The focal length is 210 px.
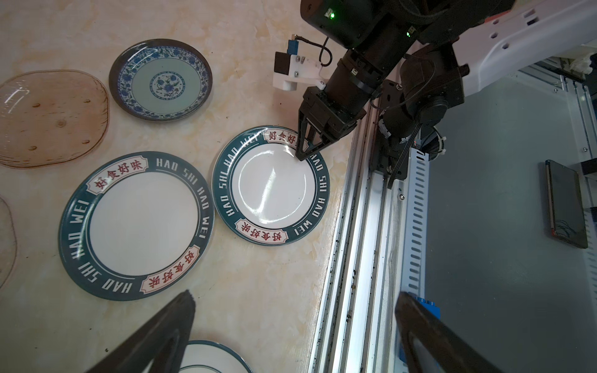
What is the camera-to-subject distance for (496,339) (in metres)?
0.33

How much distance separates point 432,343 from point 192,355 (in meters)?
0.29

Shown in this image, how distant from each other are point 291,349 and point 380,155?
31.9cm

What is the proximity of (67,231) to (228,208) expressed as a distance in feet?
0.64

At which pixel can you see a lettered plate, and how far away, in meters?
[142,222], 0.286 meters

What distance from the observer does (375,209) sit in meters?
0.36

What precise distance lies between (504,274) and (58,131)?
746 mm

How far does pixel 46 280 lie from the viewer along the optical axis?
0.26 meters

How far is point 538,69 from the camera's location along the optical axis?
1.786 ft

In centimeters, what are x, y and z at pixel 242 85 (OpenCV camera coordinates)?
(-9.3, -16.7, 38.2)

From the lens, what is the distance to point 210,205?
0.30 metres

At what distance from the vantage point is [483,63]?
249 mm

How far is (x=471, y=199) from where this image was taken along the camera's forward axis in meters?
0.40

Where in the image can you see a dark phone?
(565, 204)

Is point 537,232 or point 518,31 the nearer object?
point 518,31

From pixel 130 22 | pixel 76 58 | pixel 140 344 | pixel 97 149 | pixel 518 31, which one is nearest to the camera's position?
pixel 140 344

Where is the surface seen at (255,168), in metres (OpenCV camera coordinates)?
(-0.063, -0.022, 0.341)

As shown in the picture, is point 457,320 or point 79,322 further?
point 457,320

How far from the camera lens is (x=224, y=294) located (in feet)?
0.93
